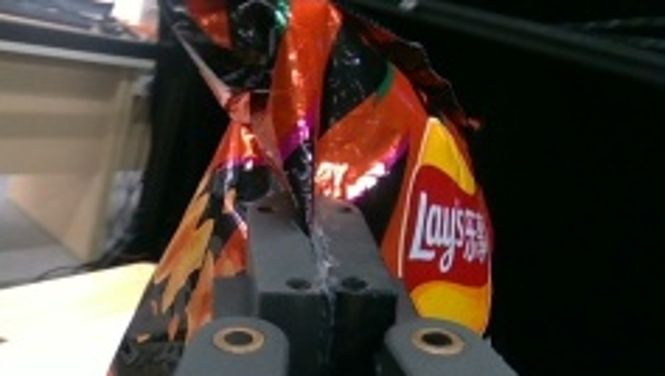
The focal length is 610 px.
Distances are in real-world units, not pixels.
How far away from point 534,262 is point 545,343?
0.155 metres

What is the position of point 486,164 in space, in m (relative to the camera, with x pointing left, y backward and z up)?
(-0.289, -1.236, 0.043)

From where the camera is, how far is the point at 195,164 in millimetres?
1616

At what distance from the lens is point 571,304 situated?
1.166 metres

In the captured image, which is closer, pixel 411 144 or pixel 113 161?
pixel 411 144

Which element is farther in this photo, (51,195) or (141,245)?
(51,195)

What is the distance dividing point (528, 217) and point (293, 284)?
1.167m

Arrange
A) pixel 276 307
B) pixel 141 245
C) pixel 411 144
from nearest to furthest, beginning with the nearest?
pixel 276 307 → pixel 411 144 → pixel 141 245

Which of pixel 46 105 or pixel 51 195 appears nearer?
pixel 46 105

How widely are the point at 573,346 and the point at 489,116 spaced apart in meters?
0.452

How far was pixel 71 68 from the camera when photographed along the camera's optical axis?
169.8cm

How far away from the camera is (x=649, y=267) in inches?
43.02

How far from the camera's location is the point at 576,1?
1.143m

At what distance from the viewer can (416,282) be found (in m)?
0.153

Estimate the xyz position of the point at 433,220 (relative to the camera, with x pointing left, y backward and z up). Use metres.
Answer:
(-0.025, -0.161, -0.009)

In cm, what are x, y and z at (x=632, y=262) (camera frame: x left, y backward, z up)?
(-50.0, -110.8, -12.9)

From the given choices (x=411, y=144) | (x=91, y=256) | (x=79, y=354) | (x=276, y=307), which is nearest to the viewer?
(x=276, y=307)

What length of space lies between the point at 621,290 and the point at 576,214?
14.8cm

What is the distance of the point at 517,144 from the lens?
1.197m

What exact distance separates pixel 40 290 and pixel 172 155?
104.0cm

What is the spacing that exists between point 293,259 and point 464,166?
0.087 m

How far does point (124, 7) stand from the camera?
2021mm

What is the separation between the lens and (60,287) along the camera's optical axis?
0.575m
